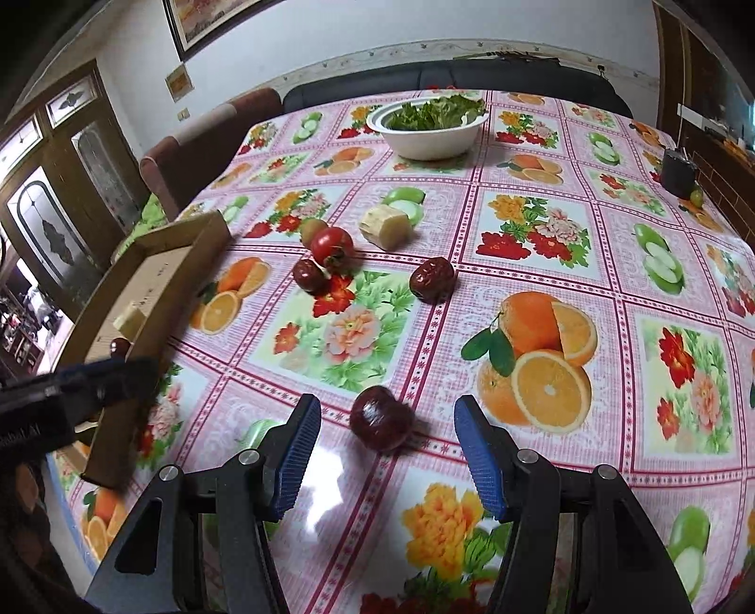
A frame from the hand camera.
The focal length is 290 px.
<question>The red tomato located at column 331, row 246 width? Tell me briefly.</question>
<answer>I'd put it at 31 millimeters.</answer>
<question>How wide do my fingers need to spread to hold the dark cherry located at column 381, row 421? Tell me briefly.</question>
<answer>Looks like 29 millimeters.</answer>
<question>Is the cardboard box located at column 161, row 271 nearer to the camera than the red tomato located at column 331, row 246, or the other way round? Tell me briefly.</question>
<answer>The red tomato, by the look of it.</answer>
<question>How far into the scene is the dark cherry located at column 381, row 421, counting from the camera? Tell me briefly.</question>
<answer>120 millimeters, roughly.</answer>
